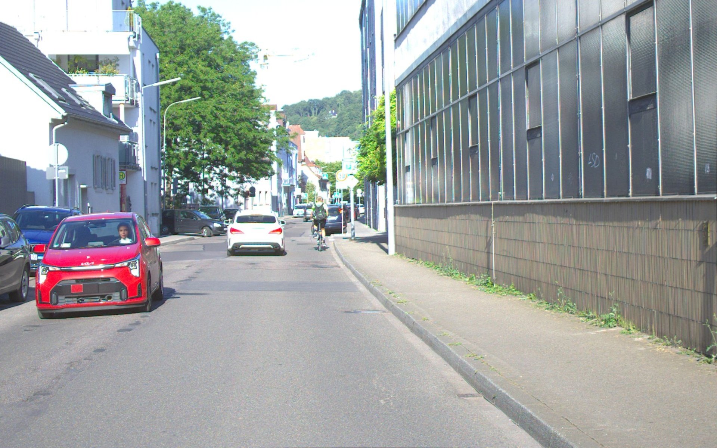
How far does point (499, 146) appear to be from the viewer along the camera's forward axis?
2102cm

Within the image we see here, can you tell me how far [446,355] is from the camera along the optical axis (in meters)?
13.4

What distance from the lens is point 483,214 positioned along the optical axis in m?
22.2

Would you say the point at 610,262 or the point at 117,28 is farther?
the point at 117,28

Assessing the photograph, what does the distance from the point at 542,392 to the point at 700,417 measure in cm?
157

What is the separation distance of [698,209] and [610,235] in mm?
2961

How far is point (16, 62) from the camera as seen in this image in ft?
136

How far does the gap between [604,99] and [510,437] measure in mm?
6814

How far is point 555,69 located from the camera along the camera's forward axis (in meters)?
17.1

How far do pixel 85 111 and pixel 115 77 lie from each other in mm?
14066

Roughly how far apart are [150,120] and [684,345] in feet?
165

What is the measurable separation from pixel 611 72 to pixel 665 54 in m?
1.96

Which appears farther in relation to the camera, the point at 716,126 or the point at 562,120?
the point at 562,120

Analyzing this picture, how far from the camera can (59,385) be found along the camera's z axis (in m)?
10.7

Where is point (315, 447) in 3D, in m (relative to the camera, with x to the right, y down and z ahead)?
(-0.25, 1.43, 8.09)

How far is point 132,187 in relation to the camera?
54.3m

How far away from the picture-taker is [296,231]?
1529 inches

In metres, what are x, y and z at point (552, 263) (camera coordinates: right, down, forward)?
(2.57, 0.57, 16.71)

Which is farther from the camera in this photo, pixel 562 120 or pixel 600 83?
pixel 562 120

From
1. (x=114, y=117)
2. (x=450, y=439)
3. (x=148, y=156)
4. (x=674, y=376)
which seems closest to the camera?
(x=450, y=439)

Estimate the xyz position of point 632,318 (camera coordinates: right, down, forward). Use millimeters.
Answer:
(2831, 1009, 13123)

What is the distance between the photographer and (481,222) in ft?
73.1

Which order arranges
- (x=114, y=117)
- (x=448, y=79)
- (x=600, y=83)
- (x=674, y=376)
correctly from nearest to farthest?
(x=674, y=376), (x=600, y=83), (x=448, y=79), (x=114, y=117)
